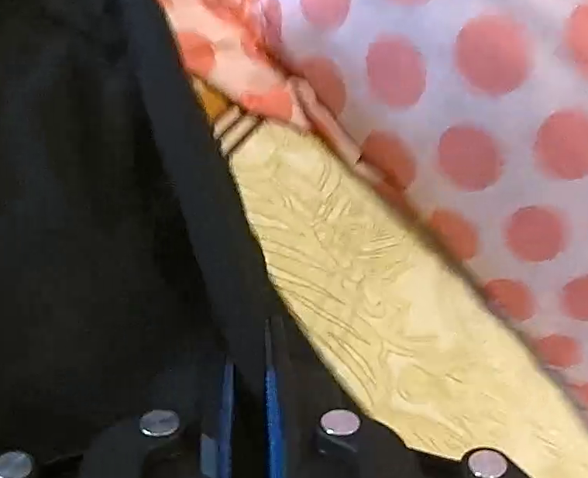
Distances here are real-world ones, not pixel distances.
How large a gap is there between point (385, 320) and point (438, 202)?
0.187 ft

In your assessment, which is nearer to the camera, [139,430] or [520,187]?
[139,430]

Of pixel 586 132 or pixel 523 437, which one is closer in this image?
pixel 586 132

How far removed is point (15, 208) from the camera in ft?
0.413

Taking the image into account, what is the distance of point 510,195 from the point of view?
183 mm

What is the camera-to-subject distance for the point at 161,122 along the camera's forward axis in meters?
0.132

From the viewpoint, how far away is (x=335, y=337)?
17.5cm

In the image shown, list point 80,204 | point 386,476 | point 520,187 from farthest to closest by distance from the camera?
point 520,187 → point 80,204 → point 386,476

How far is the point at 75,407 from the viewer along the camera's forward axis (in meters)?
0.114

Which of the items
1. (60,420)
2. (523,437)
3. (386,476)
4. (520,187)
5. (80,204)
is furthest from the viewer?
(523,437)

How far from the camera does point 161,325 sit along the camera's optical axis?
0.133 m

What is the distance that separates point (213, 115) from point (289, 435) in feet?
0.467

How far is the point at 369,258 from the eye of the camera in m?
0.198

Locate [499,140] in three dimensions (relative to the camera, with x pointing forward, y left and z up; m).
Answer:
(0.172, -0.081, 0.037)

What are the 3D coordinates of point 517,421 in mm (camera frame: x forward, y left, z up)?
(205, -112, -90)

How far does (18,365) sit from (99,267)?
0.125 feet

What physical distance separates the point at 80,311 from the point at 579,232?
191 millimetres

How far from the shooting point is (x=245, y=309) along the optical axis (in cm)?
11.6

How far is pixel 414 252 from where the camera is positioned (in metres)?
0.213

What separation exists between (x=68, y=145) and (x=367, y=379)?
0.136 m

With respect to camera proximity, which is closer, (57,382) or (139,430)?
(139,430)

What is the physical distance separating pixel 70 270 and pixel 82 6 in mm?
110

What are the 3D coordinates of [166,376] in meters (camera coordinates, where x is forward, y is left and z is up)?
(0.128, 0.035, -0.039)
